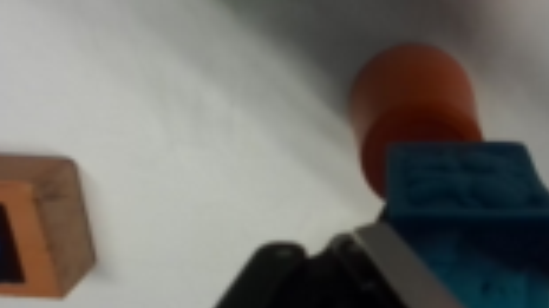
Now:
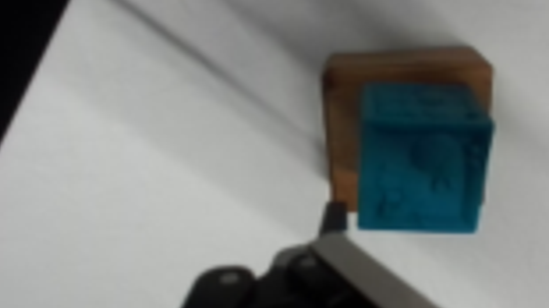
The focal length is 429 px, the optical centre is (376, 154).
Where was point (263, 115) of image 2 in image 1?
out of view
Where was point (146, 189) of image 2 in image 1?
out of view
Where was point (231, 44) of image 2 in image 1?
out of view
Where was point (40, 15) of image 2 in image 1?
out of view
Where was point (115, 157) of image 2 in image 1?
out of view
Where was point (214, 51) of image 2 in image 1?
out of view
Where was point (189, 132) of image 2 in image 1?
out of view
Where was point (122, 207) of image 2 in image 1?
out of view
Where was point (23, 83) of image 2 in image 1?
out of view
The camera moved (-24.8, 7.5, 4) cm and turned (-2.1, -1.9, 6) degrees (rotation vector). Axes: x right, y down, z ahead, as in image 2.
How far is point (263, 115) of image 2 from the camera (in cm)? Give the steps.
In image 1: out of view, so can't triangulate
Depth ≈ 26.5 cm
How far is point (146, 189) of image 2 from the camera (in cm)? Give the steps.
In image 1: out of view, so can't triangulate
Depth ≈ 28.6 cm
